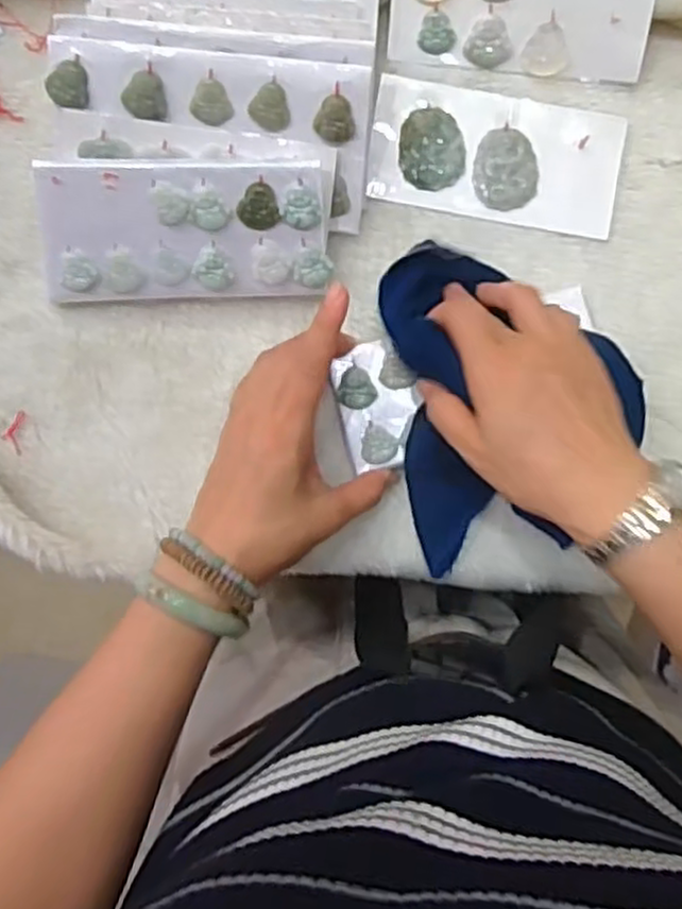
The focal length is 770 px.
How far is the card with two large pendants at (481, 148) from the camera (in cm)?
47.4
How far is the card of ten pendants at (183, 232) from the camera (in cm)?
43.6
